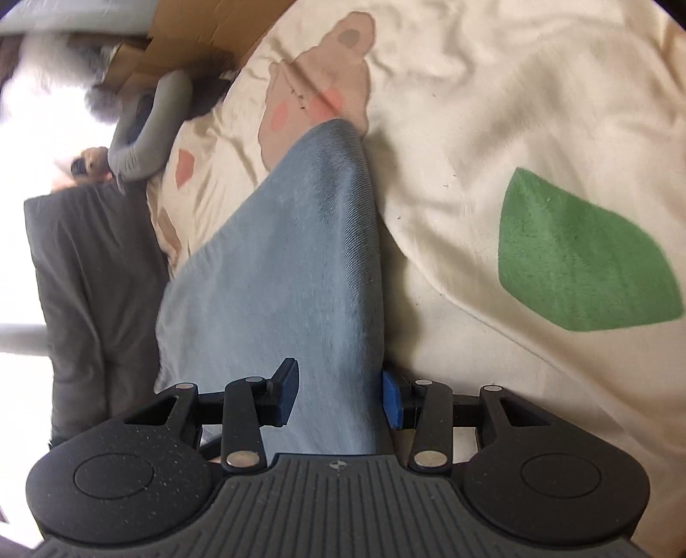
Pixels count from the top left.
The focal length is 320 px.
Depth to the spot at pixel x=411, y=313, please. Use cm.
15.0
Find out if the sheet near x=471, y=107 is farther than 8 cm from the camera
Yep
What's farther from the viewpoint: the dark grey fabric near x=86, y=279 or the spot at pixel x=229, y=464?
dark grey fabric near x=86, y=279
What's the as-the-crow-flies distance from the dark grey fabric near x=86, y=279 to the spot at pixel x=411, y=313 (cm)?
79.7
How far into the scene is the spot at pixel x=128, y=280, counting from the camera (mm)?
652
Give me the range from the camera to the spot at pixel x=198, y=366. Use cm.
38.0
